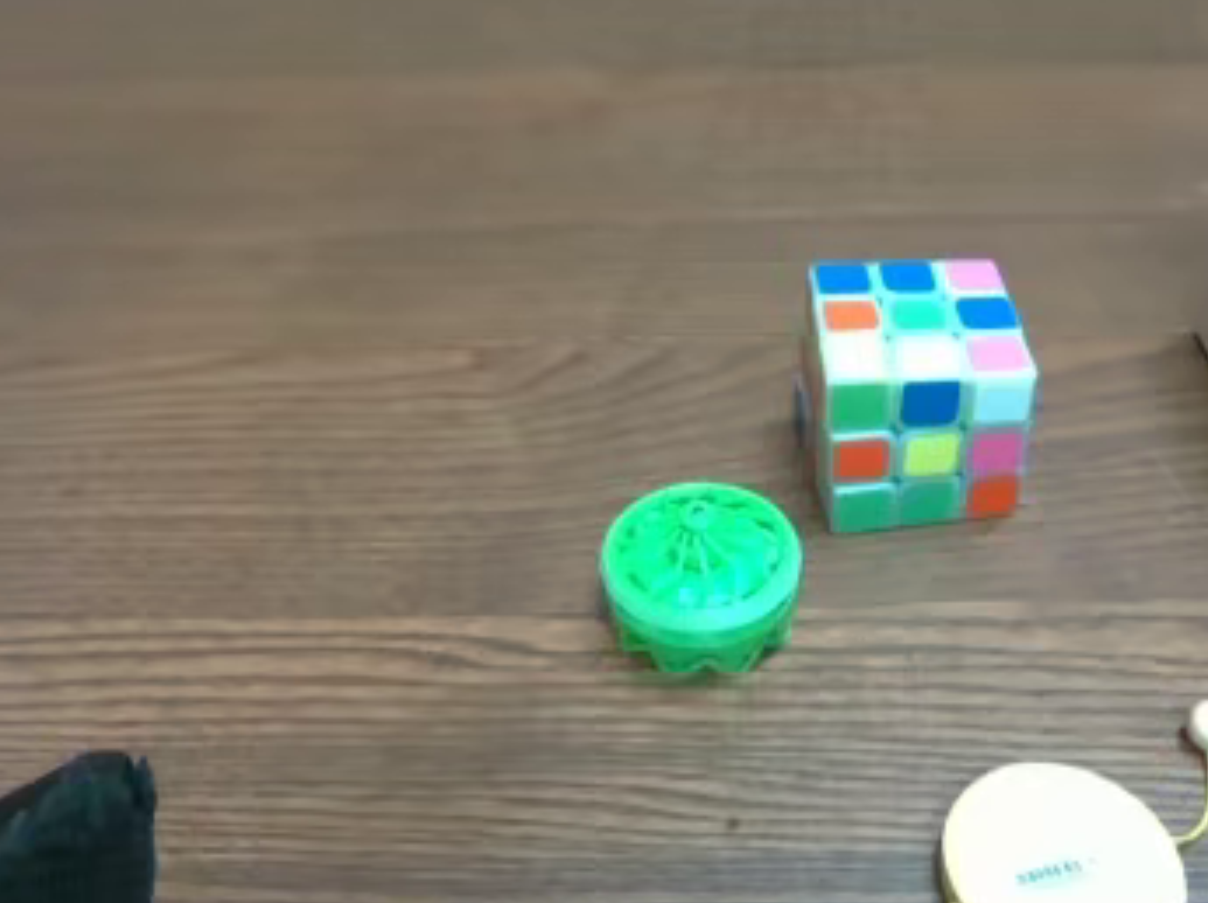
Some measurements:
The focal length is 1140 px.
Q1. Nudge the green round toy a little leftward in the picture: are the colour cube at (912, 348) and the green round toy then closer together or further apart?
A1. Further apart.

Q2. If the image's left-right axis were kept as is, which side of the colour cube at (912, 348) would the green round toy be on: left or right?
A2. Left.

Q3. Sorting the green round toy and the colour cube at (912, 348) by pixel row counted from the top, largest first, which ends up first in the list: the colour cube at (912, 348) or the green round toy?
A3. The green round toy.

